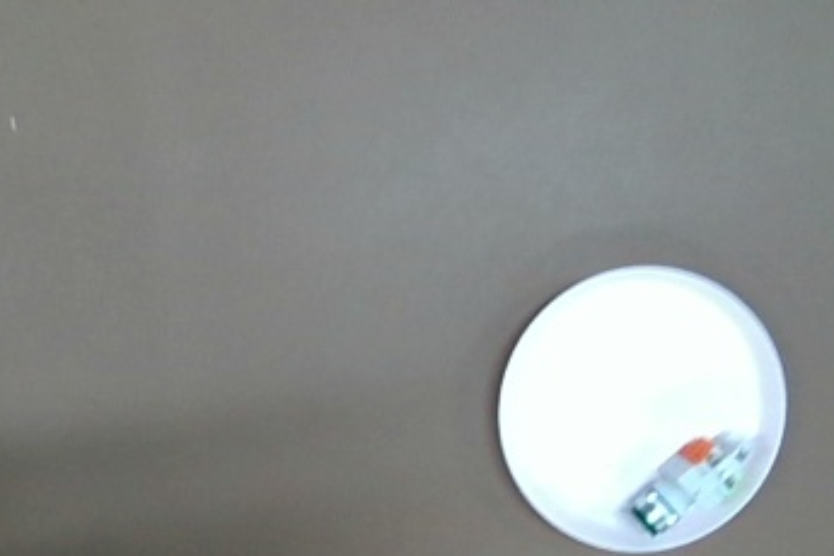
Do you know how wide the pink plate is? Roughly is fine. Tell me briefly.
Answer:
19cm
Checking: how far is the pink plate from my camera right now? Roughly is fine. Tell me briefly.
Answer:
Depth: 61cm.
